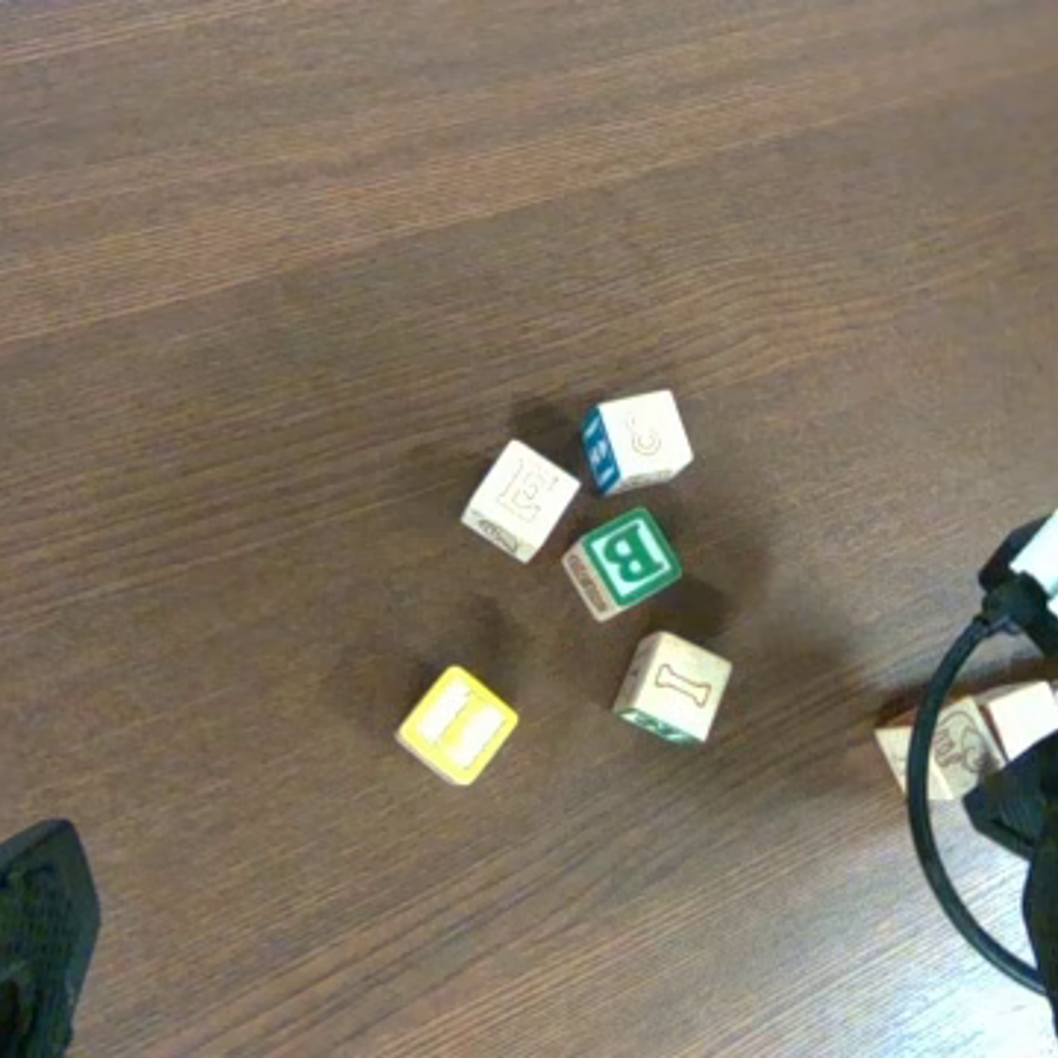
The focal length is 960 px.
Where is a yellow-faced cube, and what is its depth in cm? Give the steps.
Pixel: (456, 730)
Edges: (427, 766), (487, 689)
Apparent span = sqrt((487 - 427)**2 + (766 - 689)**2) = 98 px
Actual span ~ 3.2 cm
Distance = focal length * actual span / apparent span = 960 * 3.2 / 98 = 31.3 cm
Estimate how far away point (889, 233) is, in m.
0.455
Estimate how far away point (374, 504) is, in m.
0.366
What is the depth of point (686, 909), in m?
0.353
